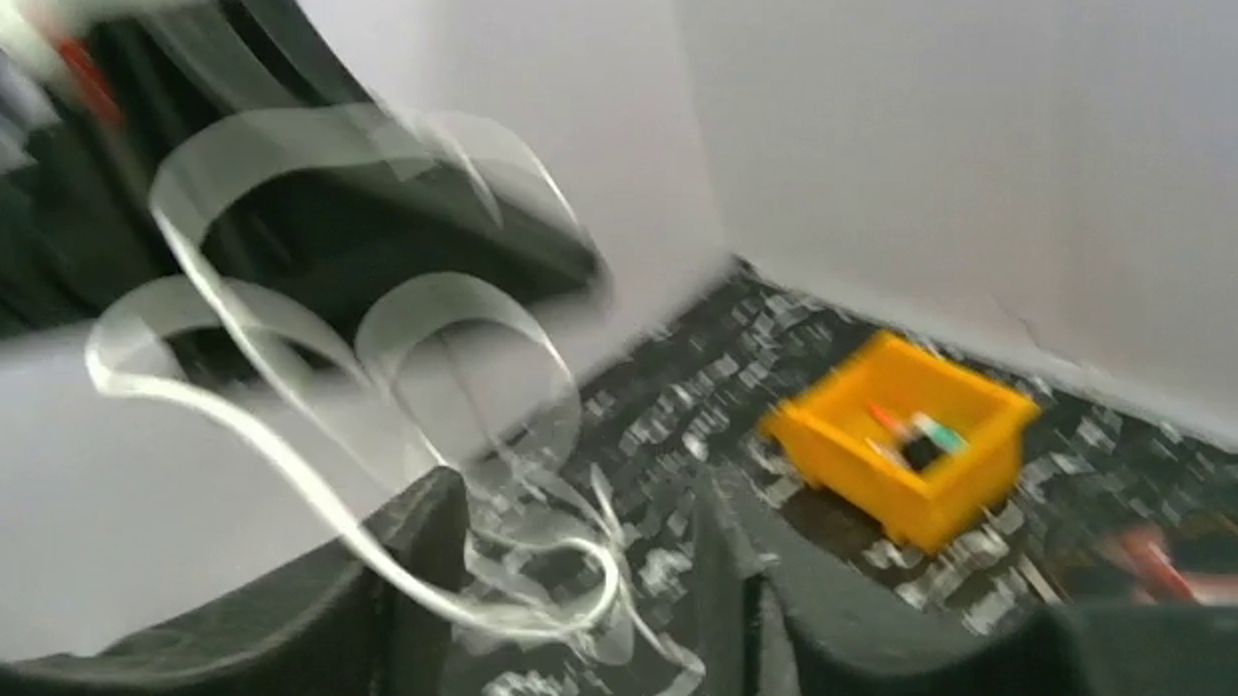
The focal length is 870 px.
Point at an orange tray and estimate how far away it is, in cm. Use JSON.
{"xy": [897, 379], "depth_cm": 72.4}
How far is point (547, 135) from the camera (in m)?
0.83
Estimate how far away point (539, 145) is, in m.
0.83
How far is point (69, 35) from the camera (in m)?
0.18
